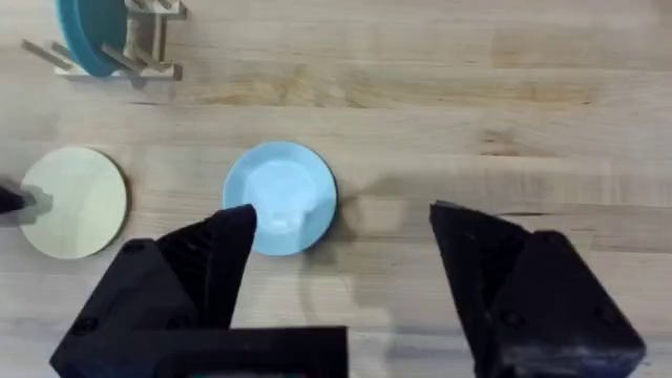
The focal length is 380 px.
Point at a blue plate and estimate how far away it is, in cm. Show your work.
Pixel: (280, 197)
Edges: (248, 150), (317, 242)
Span in the image = √((317 - 248)² + (242 - 150)²) = 115 px
Real span ≈ 11.6 cm
Depth = focal length · real span / span in the image = 380 · 11.6 / 115 = 38.3 cm
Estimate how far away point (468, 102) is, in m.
0.391
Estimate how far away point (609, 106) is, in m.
0.385
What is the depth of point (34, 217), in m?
0.402
